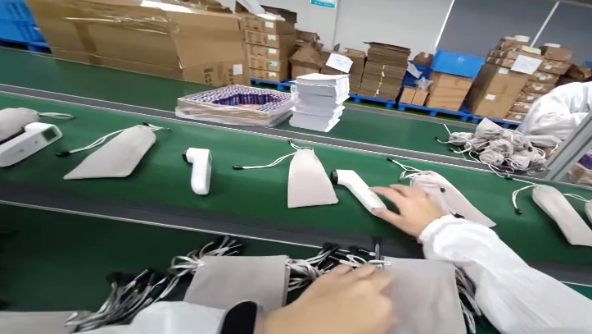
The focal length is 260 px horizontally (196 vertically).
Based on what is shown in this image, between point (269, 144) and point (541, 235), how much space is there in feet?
2.009

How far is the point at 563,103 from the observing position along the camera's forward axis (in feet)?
2.171

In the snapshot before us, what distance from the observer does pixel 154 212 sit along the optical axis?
1.451 feet

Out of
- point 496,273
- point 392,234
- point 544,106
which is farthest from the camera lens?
point 544,106

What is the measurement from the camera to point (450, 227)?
0.904 feet

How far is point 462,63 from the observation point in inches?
92.36

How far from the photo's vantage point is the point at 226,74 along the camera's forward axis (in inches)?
51.83

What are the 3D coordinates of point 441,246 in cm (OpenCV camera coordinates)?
(16.3, 12.3, 26.5)

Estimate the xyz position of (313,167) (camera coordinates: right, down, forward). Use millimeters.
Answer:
(36, 2, 497)

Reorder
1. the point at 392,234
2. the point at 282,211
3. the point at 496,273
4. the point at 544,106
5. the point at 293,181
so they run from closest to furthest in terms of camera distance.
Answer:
the point at 496,273, the point at 392,234, the point at 282,211, the point at 293,181, the point at 544,106

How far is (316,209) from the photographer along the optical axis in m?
0.432

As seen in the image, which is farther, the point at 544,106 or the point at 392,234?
the point at 544,106

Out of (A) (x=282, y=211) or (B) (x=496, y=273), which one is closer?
(B) (x=496, y=273)

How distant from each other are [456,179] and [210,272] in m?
0.500

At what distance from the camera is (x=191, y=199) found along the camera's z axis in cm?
47.1

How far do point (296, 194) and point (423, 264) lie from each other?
9.65 inches

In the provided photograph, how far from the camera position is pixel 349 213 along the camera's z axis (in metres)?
0.414

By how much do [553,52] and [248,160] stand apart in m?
3.596

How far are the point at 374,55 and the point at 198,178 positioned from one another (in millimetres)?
2991

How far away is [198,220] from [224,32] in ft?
3.969

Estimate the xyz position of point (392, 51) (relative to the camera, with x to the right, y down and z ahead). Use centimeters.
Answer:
(103.8, -169.9, 254.4)

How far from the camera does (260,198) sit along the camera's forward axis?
18.20 inches
